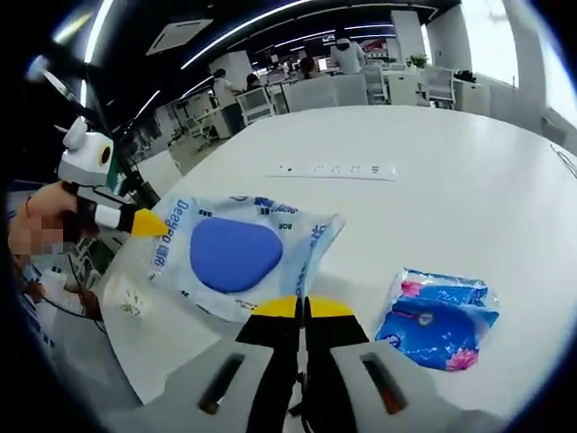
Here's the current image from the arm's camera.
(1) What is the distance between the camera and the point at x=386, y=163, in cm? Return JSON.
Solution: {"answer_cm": 36.4}
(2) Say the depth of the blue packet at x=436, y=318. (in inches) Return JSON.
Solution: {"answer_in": 5.0}
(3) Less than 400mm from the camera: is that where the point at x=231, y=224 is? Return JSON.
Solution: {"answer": true}
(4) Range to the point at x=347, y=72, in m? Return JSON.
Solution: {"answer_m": 1.901}
